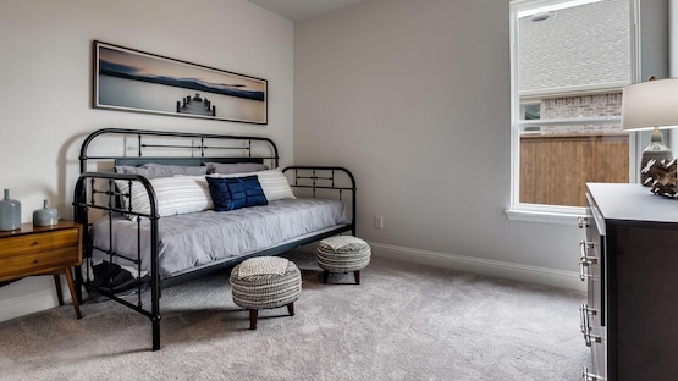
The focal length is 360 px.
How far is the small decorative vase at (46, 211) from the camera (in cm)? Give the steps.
Endpoints: (45, 199), (45, 226)
Actual span ~ 17.3 cm
Span in pixels = 226 - 199 = 27 px
Depth = focal length * actual span / span in pixels = 360 * 17.3 / 27 = 230.7 cm
